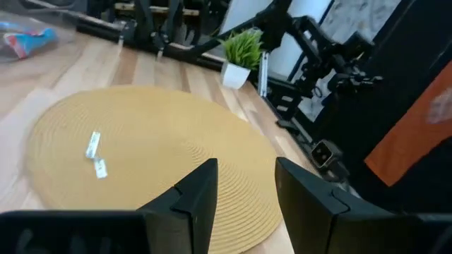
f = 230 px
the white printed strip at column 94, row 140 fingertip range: 265 millimeters
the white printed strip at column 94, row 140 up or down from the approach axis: down
